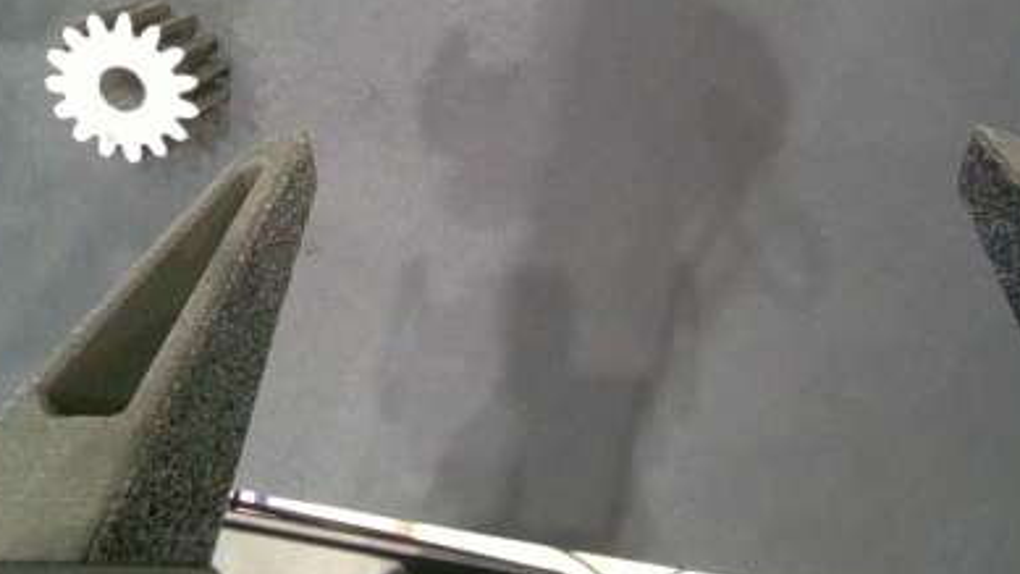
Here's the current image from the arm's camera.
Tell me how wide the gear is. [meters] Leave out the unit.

0.055

